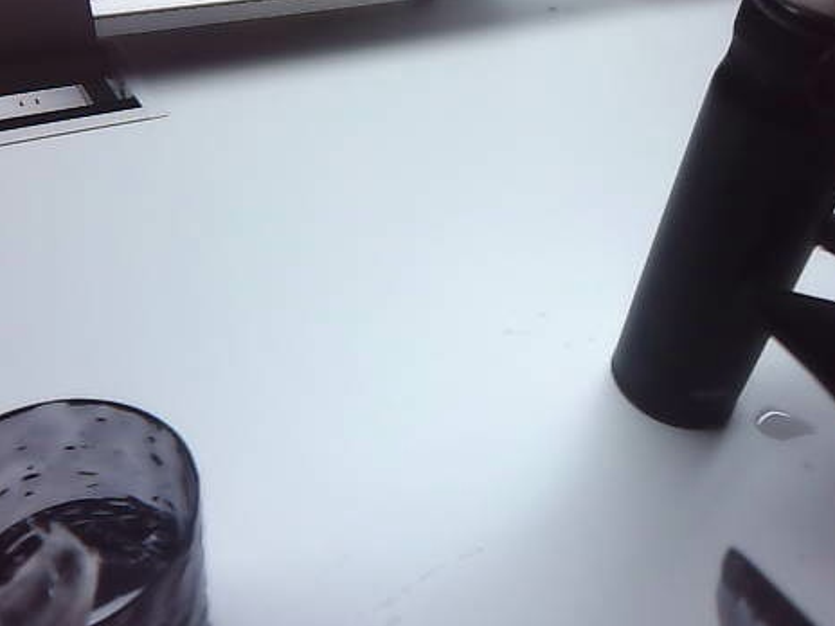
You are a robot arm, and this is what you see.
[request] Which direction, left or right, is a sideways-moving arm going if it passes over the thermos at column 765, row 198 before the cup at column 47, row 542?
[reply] Left.
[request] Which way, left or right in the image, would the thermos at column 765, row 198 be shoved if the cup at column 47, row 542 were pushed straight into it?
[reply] Right.
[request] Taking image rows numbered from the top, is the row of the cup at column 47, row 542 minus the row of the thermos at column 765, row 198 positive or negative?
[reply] Positive.
